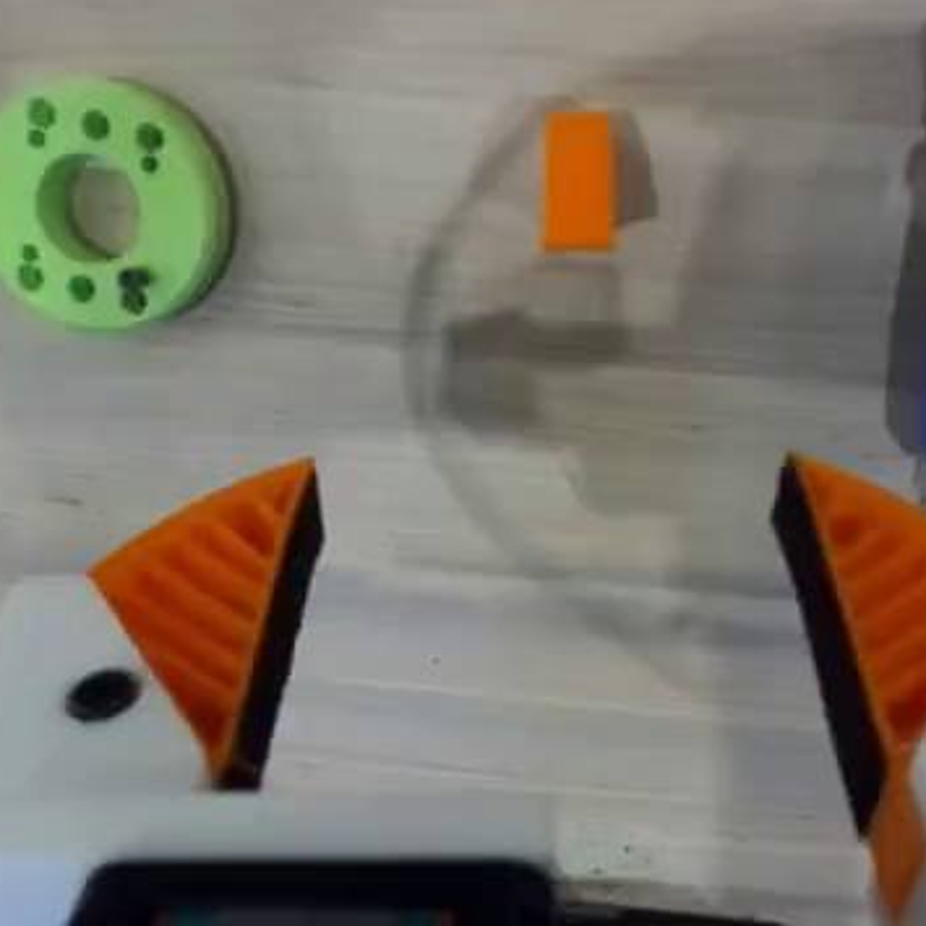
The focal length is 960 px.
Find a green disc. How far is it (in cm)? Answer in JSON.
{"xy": [82, 121], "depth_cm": 32.8}
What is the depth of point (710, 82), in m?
0.33
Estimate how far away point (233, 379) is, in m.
0.37
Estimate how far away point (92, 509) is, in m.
0.39
